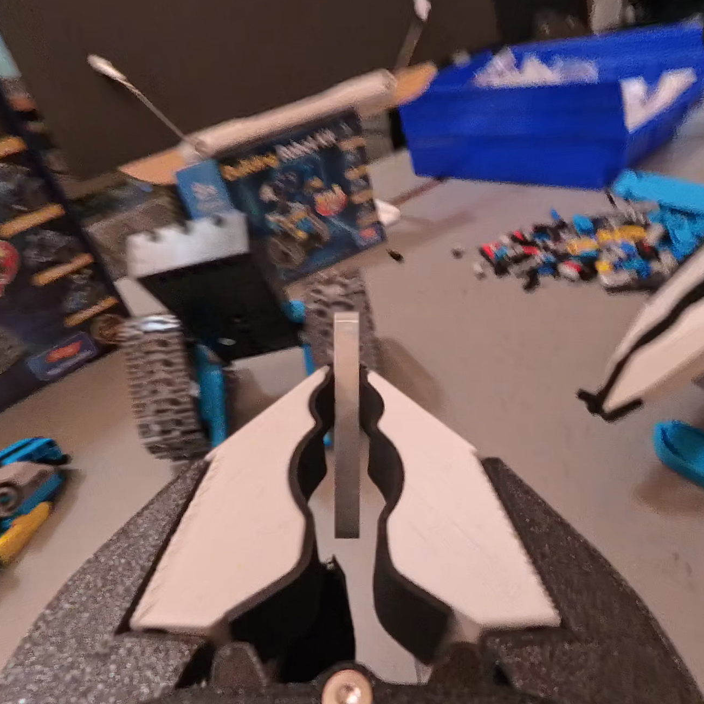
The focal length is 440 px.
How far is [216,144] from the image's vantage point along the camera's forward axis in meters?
0.41

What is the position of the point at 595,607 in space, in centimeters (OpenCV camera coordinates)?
(3.7, 3.9, 6.0)

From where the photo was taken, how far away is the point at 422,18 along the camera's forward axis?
1.544 ft

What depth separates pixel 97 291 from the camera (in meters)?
0.41

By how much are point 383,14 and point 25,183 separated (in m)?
0.35

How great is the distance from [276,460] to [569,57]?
0.74 m

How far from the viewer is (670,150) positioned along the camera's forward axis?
1.776 ft

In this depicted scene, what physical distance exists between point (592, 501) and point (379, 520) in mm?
105

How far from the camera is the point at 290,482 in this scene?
0.09 meters

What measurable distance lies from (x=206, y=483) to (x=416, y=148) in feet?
2.08

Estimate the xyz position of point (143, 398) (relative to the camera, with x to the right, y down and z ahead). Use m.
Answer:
(-0.127, 0.032, 0.265)

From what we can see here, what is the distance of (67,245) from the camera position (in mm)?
382

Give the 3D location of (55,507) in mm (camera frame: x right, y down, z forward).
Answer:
(-197, 106, 276)

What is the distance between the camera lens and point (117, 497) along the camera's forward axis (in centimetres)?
27.3

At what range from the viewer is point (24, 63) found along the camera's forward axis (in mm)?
372

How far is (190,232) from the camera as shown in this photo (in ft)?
0.71
